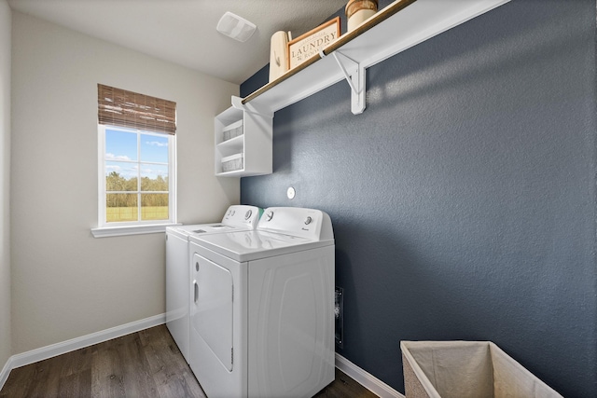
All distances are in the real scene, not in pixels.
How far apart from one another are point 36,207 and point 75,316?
0.85 meters

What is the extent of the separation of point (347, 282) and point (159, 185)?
74.4 inches

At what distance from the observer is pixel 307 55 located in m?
1.57

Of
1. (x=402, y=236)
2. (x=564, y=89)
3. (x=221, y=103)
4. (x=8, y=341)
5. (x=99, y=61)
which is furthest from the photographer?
(x=221, y=103)

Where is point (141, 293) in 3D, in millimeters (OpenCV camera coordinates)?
(-1362, 816, 2191)

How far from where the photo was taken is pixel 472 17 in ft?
3.58

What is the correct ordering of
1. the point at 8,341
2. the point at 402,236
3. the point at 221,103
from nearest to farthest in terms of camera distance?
1. the point at 402,236
2. the point at 8,341
3. the point at 221,103

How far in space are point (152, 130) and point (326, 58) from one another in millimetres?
1666

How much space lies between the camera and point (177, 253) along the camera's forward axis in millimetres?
1901

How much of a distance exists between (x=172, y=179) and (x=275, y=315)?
1.74 metres

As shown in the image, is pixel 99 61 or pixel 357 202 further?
pixel 99 61

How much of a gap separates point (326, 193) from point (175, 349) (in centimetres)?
163

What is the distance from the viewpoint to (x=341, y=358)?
1.66 meters

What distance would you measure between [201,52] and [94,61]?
2.64 feet

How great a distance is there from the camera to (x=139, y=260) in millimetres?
2184

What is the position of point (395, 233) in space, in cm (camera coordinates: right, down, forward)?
(53, 19, 139)

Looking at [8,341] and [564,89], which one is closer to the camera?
[564,89]

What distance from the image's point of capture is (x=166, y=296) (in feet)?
7.34

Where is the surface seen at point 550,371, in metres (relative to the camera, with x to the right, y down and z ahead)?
(0.92, 0.63, 0.93)

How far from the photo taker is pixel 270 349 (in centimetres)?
126

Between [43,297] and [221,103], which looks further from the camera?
[221,103]

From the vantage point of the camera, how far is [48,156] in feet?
5.87

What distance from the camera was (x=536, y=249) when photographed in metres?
0.95
